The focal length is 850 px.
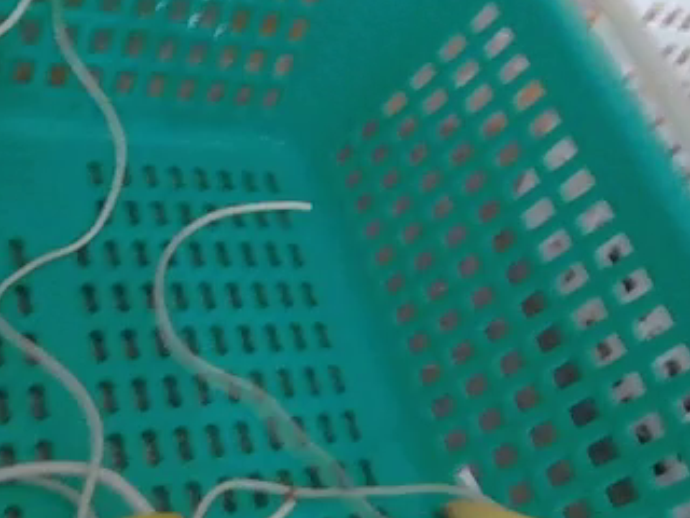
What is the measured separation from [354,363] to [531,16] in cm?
11.5

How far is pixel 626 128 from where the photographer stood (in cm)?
21.7

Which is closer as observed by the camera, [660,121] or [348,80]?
[660,121]

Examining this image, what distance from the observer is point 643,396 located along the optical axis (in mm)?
206

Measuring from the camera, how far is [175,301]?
0.25m

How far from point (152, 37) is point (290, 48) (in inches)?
1.88

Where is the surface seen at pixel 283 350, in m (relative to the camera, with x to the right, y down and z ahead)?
(-0.019, 0.027, 0.256)

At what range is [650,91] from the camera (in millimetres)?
247

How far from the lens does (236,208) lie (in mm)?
275

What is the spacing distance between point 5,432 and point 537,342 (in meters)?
0.14

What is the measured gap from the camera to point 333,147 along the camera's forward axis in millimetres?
293

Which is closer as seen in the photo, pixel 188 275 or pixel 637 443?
pixel 637 443

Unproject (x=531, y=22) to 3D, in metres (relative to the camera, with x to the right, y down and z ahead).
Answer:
(0.053, -0.067, 0.241)

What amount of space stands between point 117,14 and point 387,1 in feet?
0.28

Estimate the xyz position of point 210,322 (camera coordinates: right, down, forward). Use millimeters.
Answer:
(-40, 19, 249)

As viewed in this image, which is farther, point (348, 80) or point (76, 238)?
point (348, 80)

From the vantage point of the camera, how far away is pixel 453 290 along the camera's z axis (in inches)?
9.91

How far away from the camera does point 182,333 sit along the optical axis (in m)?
0.24

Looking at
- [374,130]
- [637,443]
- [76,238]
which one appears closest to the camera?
[637,443]

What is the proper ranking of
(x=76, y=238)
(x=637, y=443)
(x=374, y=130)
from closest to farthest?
1. (x=637, y=443)
2. (x=76, y=238)
3. (x=374, y=130)

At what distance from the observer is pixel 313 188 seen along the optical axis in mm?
296

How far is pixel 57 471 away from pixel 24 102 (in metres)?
0.12

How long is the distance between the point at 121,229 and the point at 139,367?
46mm
